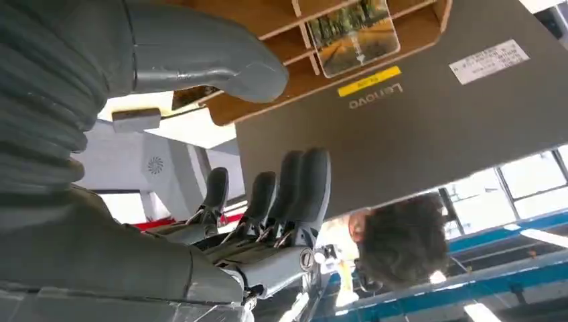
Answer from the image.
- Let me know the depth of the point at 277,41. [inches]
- 7.3 in
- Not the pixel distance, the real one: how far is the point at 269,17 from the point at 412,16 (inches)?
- 4.1 in
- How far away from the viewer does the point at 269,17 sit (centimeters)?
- 16.1 cm
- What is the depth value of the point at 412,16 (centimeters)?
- 19.8 cm
